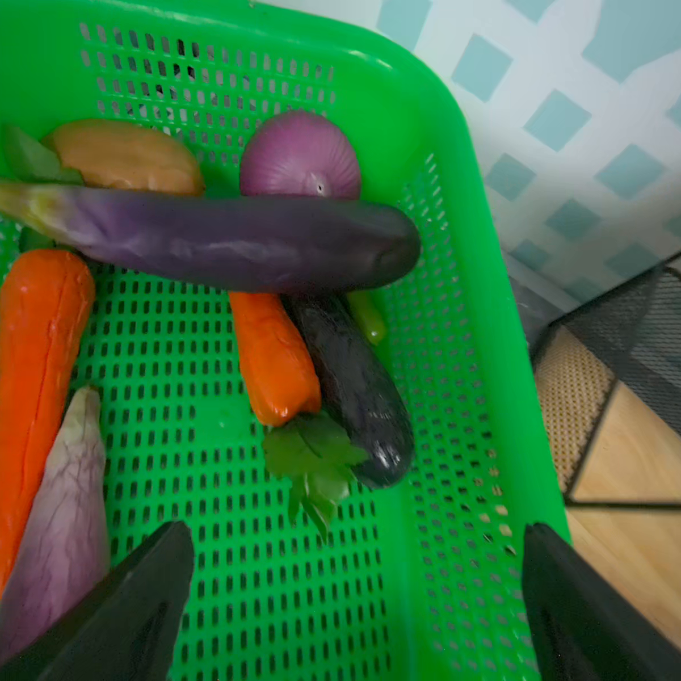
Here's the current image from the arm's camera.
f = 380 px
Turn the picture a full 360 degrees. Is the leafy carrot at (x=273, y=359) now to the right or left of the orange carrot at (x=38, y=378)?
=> right
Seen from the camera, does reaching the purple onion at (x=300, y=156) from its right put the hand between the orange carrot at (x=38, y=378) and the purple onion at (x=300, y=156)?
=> no
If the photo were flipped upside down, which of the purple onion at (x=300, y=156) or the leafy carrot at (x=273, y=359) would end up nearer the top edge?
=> the leafy carrot
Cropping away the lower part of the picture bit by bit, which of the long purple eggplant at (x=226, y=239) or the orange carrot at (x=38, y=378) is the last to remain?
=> the long purple eggplant
